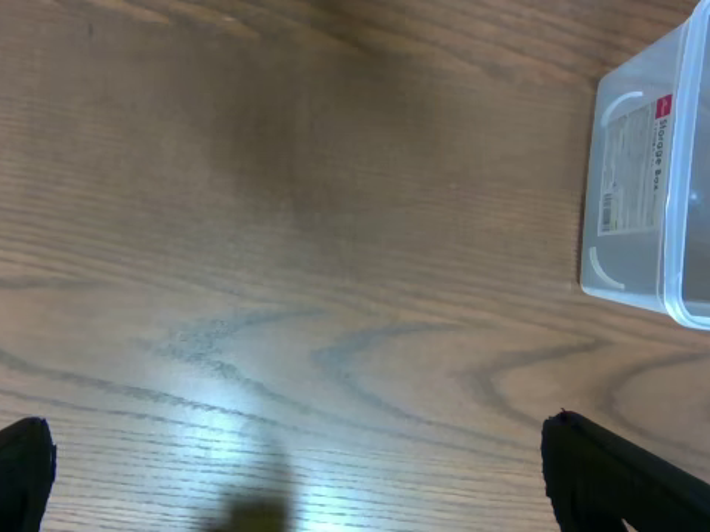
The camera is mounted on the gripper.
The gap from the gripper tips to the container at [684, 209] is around 258 mm.
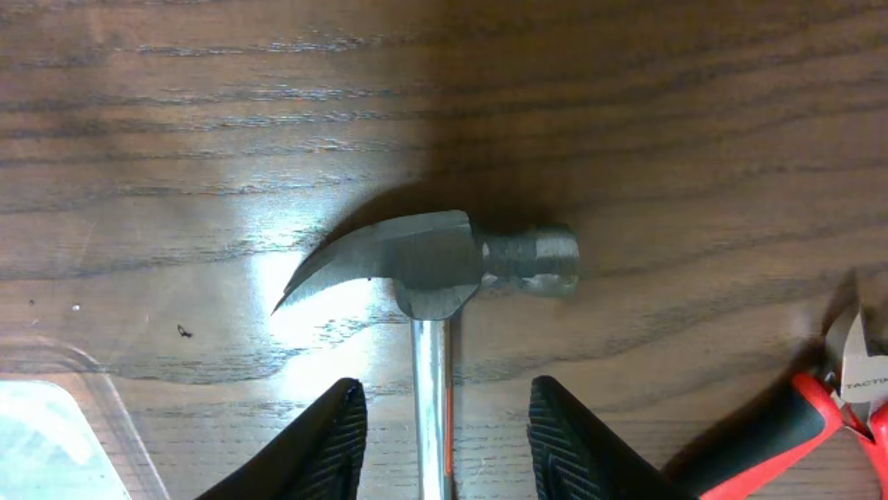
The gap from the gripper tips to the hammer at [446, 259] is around 33 mm.
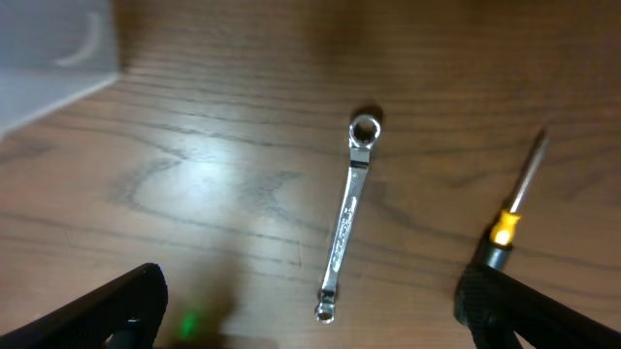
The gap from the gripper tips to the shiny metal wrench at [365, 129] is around 117 mm.
